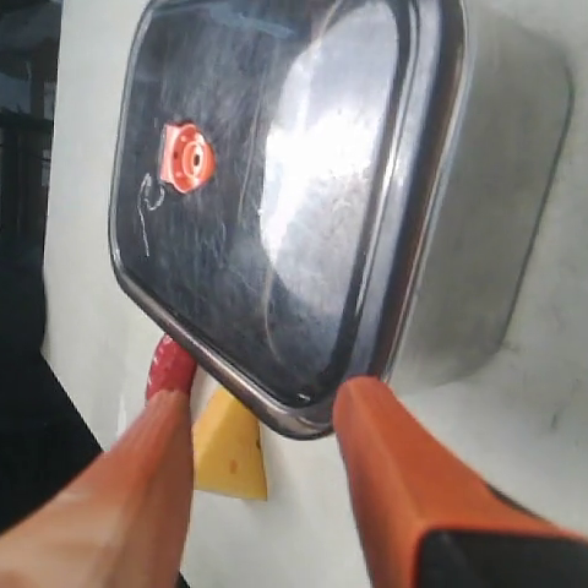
Question: Someone wants to drag the lid to the sausage. Do they drag it right or left in the picture?
Answer: Left.

Question: Suppose the sausage doesn't move. Would the lid have to travel farther from the camera or closer to the camera to reach it?
Answer: Farther.

Question: Moving the sausage toward the lid: up or down, as seen in the picture?
Answer: Up.

